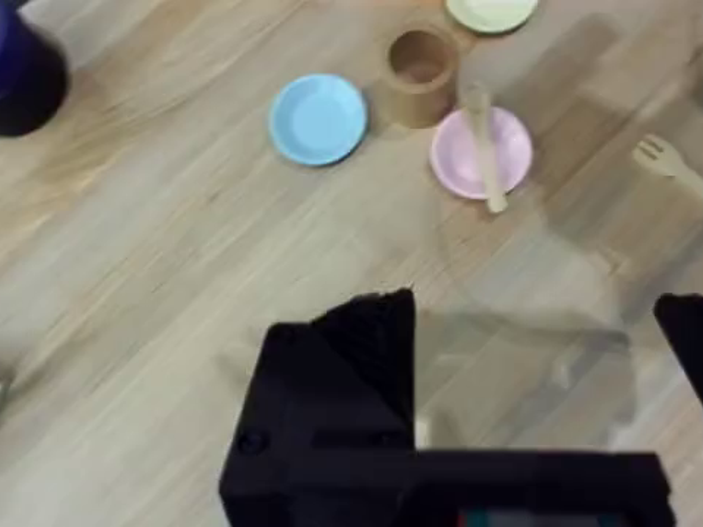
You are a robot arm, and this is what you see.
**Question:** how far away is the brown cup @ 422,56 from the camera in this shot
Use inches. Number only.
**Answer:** 16.4

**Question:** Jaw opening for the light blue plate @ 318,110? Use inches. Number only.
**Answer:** 3.1

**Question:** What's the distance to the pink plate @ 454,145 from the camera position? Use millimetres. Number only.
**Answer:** 432

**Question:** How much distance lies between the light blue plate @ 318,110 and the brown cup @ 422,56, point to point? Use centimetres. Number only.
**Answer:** 9.6

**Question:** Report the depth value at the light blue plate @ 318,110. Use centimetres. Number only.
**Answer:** 44.3

